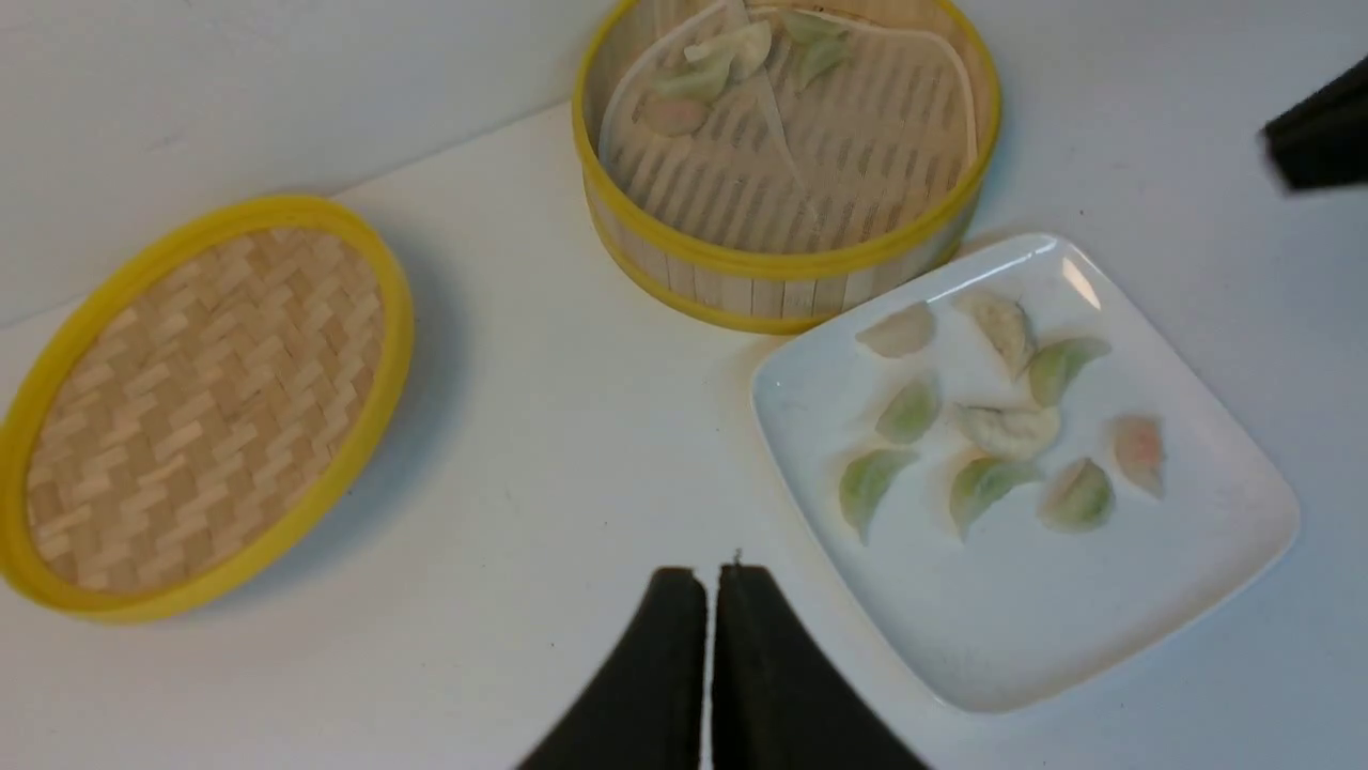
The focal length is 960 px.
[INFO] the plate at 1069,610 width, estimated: 9.0 inches
